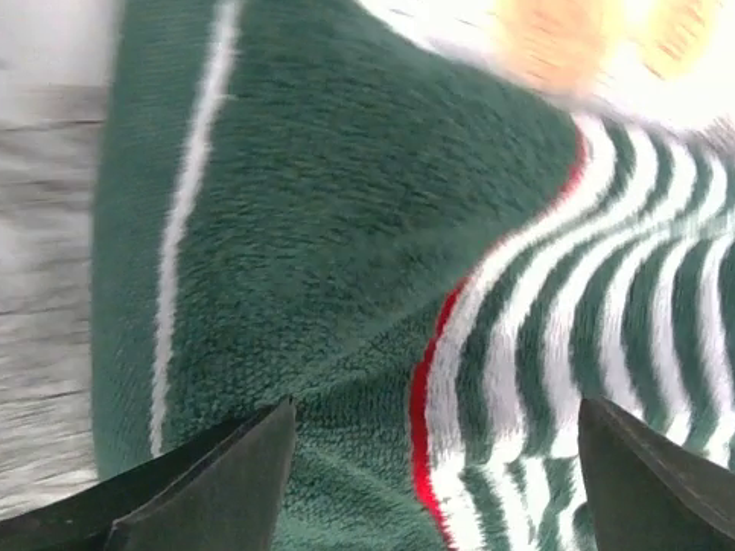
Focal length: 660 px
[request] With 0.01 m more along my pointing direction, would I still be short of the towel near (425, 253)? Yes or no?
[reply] yes
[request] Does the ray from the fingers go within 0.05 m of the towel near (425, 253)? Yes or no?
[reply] yes
